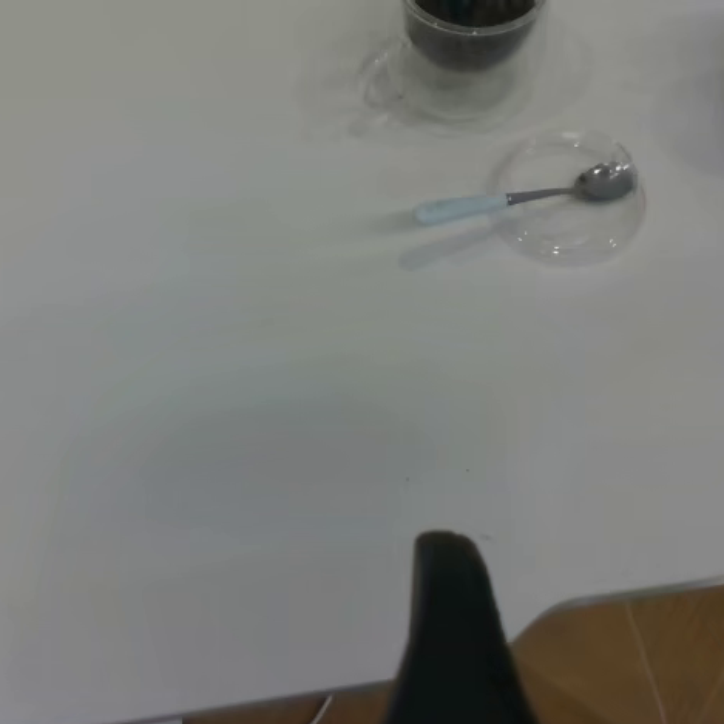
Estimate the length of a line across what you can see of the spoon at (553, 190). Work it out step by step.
Actual size ≈ 13.1 cm
Edge pixels: (415, 214), (636, 177)
Size in the image = sqrt((636 - 415)^2 + (214 - 177)^2) = 224 px
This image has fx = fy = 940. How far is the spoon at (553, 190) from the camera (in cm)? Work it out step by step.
Distance from the camera = focal length * actual size / size in the image = 940 * 13.1 / 224 = 55.0 cm
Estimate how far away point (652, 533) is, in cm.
47.5
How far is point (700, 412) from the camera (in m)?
0.501
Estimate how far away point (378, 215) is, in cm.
56.2
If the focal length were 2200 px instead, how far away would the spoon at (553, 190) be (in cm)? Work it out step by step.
Distance from the camera = focal length * actual size / size in the image = 2200 * 13.1 / 224 = 128.7 cm
